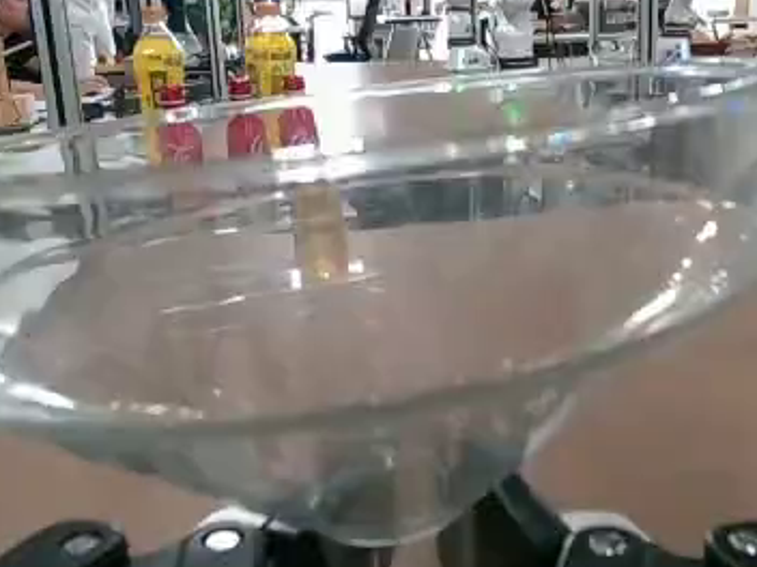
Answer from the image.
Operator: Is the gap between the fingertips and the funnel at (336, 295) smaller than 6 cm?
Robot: no
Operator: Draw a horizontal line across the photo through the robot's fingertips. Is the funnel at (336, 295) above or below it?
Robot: above
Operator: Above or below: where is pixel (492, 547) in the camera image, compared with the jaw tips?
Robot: below
